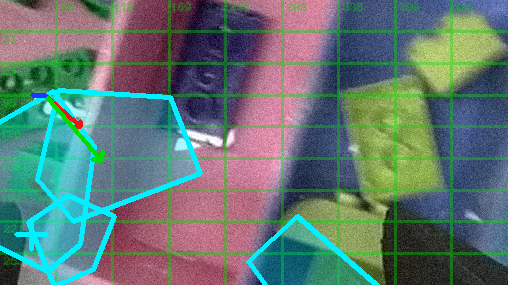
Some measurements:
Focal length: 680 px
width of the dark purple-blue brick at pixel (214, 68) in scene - 32 mm.
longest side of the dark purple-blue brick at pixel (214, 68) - 63 mm.
